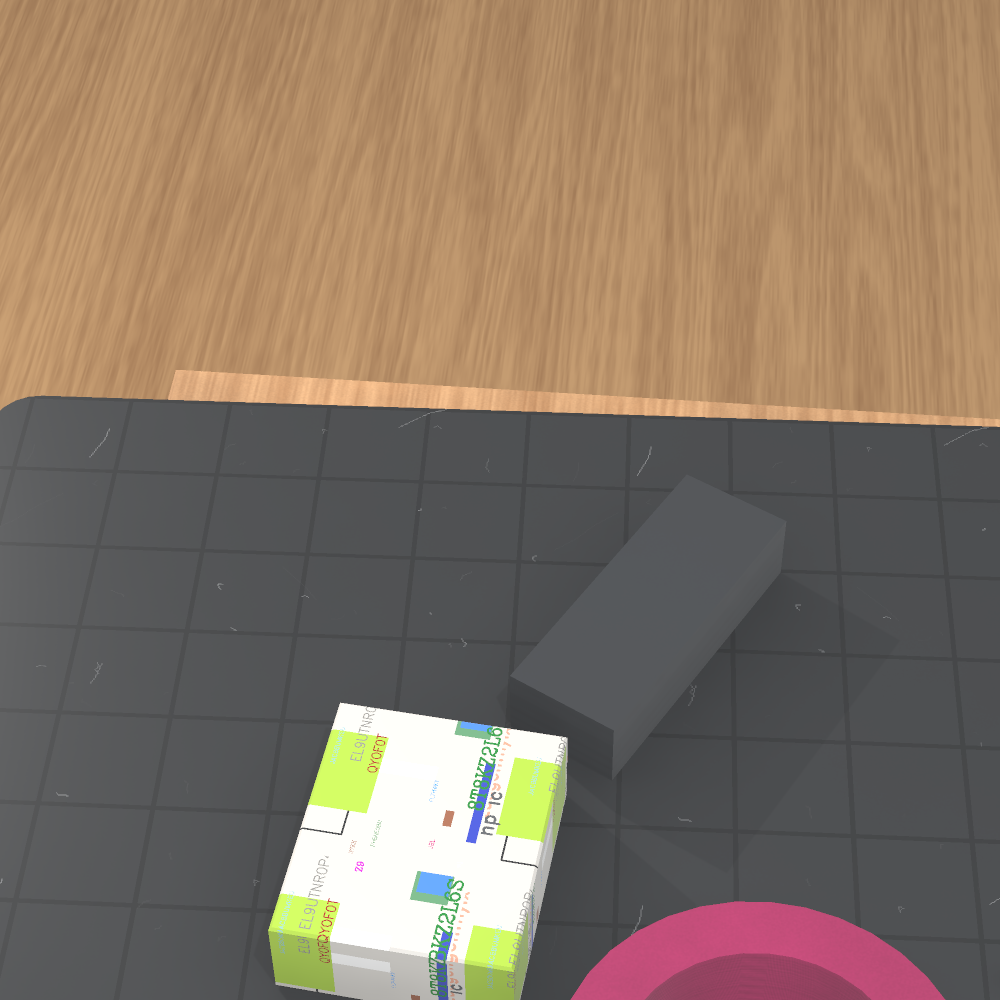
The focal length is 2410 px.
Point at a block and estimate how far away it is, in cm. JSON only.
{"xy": [647, 625], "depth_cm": 74.7}
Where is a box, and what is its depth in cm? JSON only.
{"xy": [420, 859], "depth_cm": 68.2}
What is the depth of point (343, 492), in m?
0.822
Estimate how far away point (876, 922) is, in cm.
70.0
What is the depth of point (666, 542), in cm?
77.1
